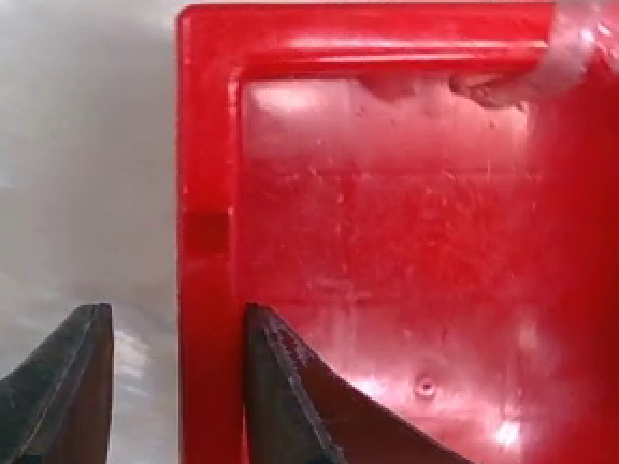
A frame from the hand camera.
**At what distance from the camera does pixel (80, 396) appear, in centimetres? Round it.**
I'd estimate 10cm.

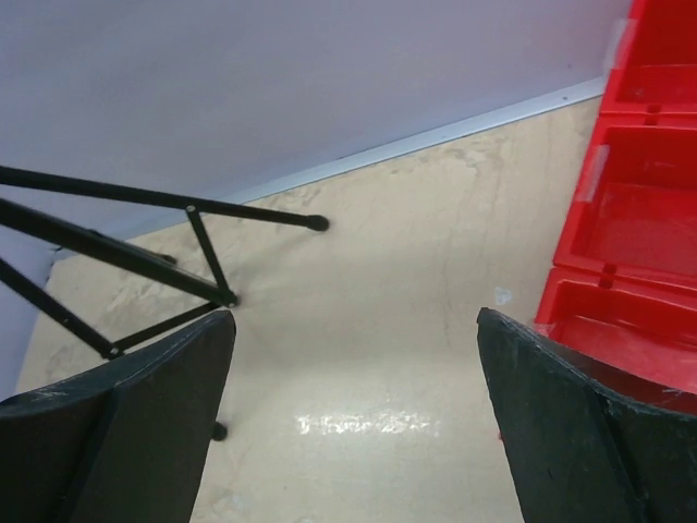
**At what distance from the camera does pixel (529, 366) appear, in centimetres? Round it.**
I'd estimate 10cm.

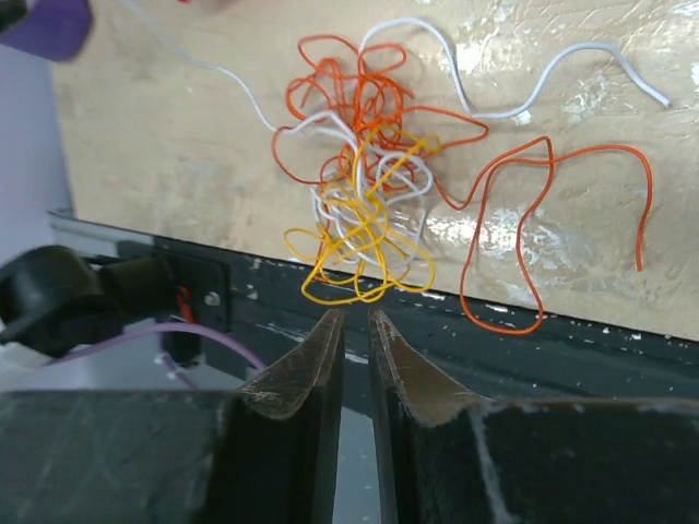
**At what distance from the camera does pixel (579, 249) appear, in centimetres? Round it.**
I'd estimate 23cm.

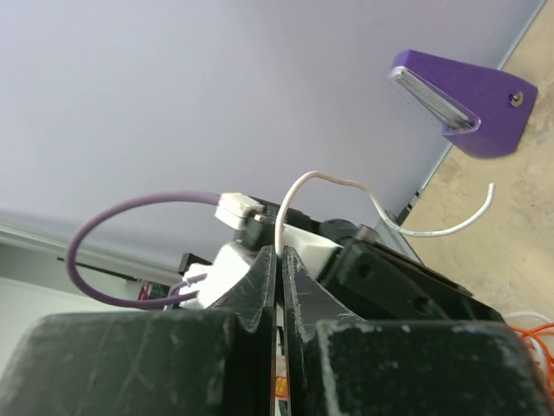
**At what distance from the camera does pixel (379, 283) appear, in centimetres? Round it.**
I'd estimate 17cm.

